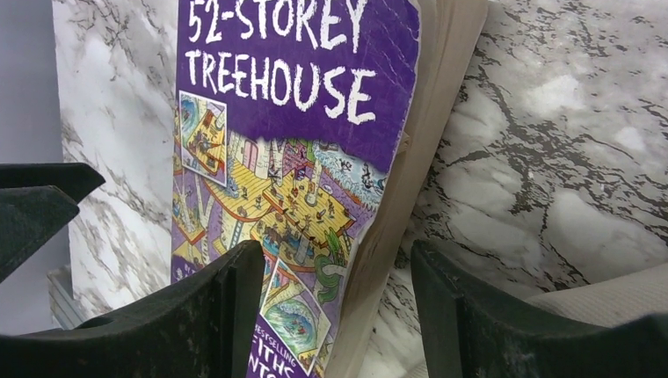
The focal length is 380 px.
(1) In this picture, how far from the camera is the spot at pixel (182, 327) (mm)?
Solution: 79 mm.
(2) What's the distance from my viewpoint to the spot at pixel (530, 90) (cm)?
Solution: 11.5 cm.
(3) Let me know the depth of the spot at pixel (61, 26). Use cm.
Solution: 30.0 cm.
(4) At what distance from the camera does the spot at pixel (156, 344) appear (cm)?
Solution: 6.9 cm.
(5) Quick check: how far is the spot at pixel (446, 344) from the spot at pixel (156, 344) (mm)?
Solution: 65 mm.
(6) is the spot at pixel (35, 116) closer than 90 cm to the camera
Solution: Yes.
